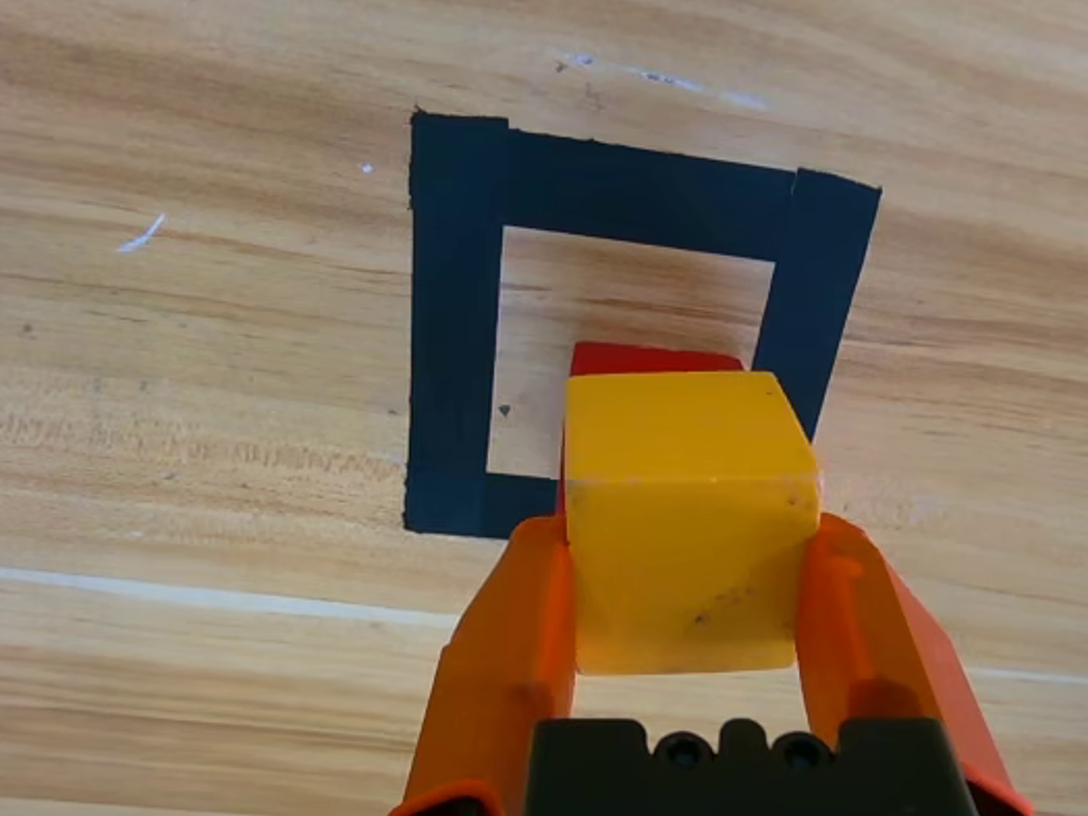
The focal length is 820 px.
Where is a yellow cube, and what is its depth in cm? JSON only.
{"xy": [694, 474], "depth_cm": 12.8}
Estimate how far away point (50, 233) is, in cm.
17.8
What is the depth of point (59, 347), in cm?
19.0
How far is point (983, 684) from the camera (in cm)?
25.3
